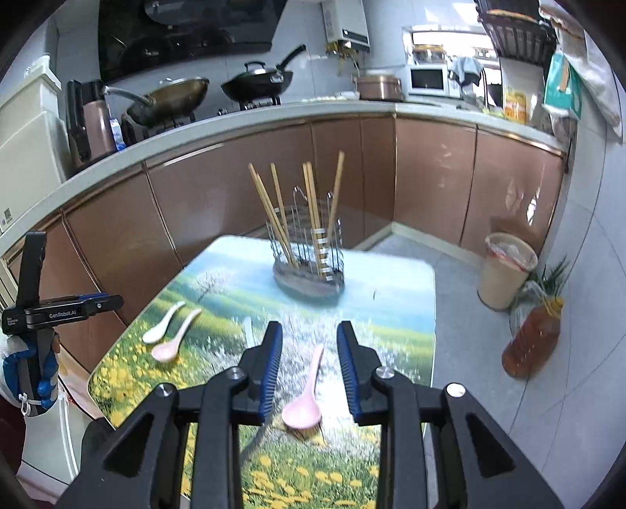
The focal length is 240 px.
### what is distance between the pink spoon @ x=307, y=399 and the beige bin @ x=506, y=269
I need it in inches. Tell me briefly.
Close to 37.3 inches.

### Q: distance between the white counter @ x=219, y=129 and the white spoon @ x=162, y=322 in inches? Tell me briefly.
Estimated: 20.1 inches.

### Depth reading at the pink spoon @ x=307, y=399 in inches? Answer in a sentence.
Its depth is about 11.6 inches.

### how far is it the small table @ x=398, y=297 to the spot at pixel x=330, y=114
I need it in inches. Tell me briefly.
roughly 28.5 inches

### What's the depth to the white counter @ x=219, y=129 in inches? Answer in a sentence.
The depth is 21.8 inches.

### At what distance from the camera does the small table @ x=398, y=297 appear in inches? Answer in a sentence.
It's 17.2 inches away.

### ok so the white spoon @ x=162, y=322 and the beige bin @ x=506, y=269, which one is further away from the camera in this shot
Answer in a sentence.
It's the beige bin.

### What's the distance to the spot at pixel x=407, y=355 from the camera position in inches? Tell me briefly.
About 13.1 inches from the camera.

